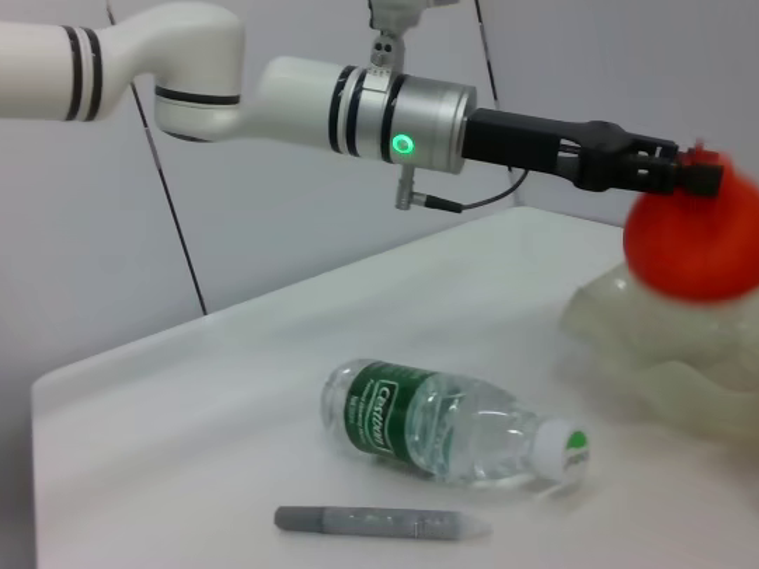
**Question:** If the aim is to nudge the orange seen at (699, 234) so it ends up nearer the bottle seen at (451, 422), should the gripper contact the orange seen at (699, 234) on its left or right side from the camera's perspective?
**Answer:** right

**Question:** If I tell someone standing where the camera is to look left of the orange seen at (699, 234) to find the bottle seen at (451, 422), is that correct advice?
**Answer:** yes

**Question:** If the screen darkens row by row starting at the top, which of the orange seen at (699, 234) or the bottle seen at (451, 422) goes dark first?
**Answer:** the orange

